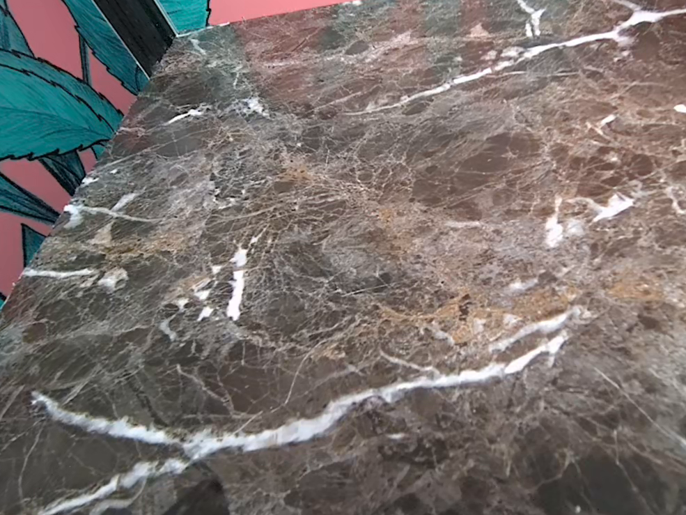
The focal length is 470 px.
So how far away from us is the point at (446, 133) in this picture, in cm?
25.2cm
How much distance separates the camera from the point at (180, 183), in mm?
303mm
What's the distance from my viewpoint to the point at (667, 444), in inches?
5.2in
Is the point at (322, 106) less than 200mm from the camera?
No
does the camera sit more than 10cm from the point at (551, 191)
Yes
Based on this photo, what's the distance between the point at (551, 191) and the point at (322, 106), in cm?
15.9cm
